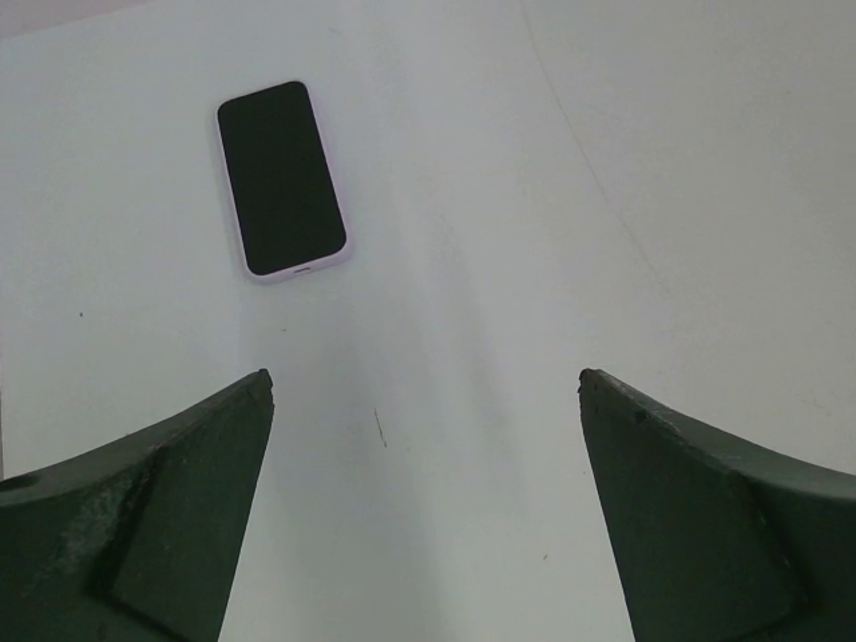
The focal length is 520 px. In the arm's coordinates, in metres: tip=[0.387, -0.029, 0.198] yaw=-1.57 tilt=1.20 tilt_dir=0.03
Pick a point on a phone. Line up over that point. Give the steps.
Phone: pixel (292, 226)
Going straight down, the gripper lands at: (453, 446)
Gap right in the image ≈ -0.107 m
Gap up in the image ≈ 0.149 m
Image right, in the arm's axes = (cos(yaw), sin(yaw)) = (cos(-1.57), sin(-1.57)) = (0.001, -1.000)
Image up, in the arm's axes = (-sin(yaw), cos(yaw)) = (1.000, 0.001)
Move = gap right · image right + gap up · image up = -0.107 · (0.001, -1.000) + 0.149 · (1.000, 0.001) = (0.149, 0.107) m
Target = tip + move = (0.387, -0.029) + (0.149, 0.107) = (0.536, 0.078) m
Distance to move = √(0.149² + 0.107²) = 0.183 m
Already lined up (within 0.02 m)? 0.183 ≥ 0.02, so no
